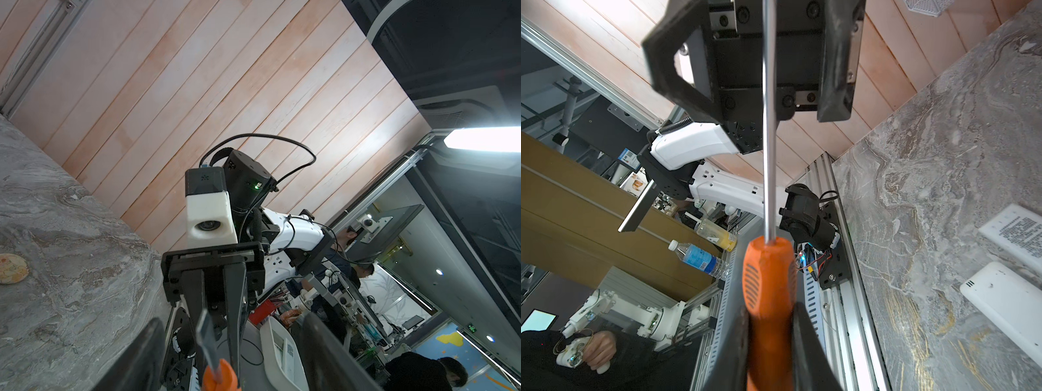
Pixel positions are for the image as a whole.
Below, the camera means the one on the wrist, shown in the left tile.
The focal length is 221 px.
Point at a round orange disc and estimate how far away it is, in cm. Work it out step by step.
Location: (4, 268)
Edges: (5, 253), (5, 284)
Size in pixels = 284 - 253 = 31 px
Physical size ≈ 5.3 cm
Distance = focal length × physical size / size in pixels = 221 × 5.3 / 31 = 37.8 cm
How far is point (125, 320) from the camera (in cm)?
47.8
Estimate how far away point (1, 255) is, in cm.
37.9
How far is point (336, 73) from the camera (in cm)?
71.9
